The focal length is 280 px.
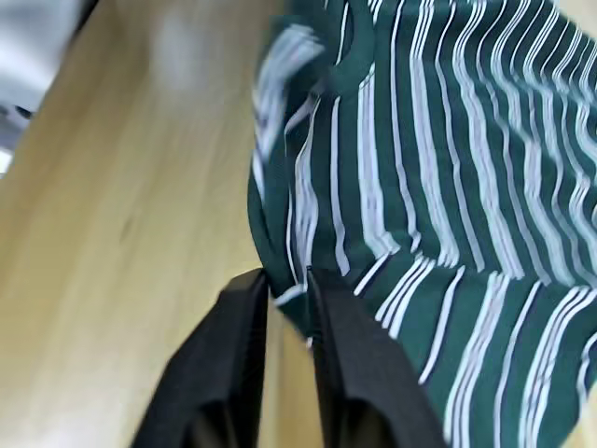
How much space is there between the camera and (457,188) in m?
0.187

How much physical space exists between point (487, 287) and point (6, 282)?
9.96 inches

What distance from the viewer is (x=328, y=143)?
0.174 metres

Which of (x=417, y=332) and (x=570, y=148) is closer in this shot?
(x=417, y=332)

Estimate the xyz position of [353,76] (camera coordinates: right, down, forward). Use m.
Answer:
(0.037, -0.111, 0.193)

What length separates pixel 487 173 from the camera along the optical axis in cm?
19.8

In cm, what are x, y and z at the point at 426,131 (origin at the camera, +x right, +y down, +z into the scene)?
(8.8, -7.4, 19.5)

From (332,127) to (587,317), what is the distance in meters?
0.197

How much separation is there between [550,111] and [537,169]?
0.206ft

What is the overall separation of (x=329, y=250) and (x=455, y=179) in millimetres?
105

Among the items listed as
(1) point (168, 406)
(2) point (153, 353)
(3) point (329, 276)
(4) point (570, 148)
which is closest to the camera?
(1) point (168, 406)

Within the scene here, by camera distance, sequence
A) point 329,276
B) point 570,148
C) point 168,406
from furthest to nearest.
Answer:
point 570,148
point 329,276
point 168,406

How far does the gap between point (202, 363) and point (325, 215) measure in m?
0.110

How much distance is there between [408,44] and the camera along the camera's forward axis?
213mm

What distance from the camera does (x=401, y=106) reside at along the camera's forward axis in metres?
0.195

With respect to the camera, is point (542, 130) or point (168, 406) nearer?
point (168, 406)

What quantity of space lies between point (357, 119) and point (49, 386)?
214mm

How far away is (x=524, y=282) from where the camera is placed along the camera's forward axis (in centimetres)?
17.5

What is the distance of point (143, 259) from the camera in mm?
148

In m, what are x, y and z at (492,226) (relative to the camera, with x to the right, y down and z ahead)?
(0.126, -0.008, 0.184)

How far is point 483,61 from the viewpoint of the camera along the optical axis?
23.3cm

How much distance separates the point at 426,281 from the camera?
162 mm

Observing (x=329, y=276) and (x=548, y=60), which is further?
(x=548, y=60)
